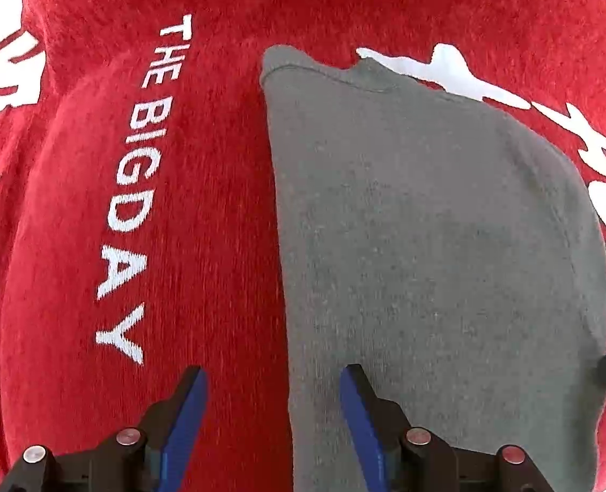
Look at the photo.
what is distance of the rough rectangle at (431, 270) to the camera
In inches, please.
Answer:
Roughly 5.0 inches
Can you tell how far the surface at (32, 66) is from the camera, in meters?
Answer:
Roughly 0.243 meters
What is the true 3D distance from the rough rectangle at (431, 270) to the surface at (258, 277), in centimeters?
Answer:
Roughly 9.7 centimeters
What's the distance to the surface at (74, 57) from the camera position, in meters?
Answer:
Roughly 0.238 meters
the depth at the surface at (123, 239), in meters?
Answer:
Roughly 0.190 meters
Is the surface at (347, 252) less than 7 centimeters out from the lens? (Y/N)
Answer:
N
